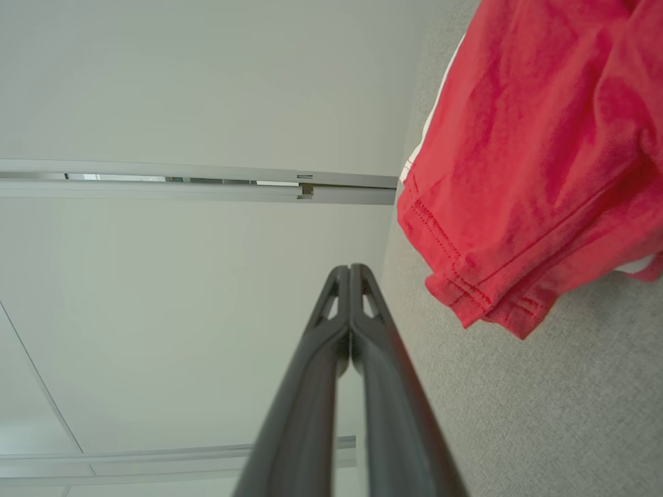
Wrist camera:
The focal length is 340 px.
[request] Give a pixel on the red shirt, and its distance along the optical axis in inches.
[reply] column 553, row 137, 4.5 in
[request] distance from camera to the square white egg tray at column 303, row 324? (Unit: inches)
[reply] There isn't a square white egg tray in this view.
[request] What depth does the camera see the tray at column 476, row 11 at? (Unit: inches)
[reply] I'd need a view that shows the tray, and this one doesn't.
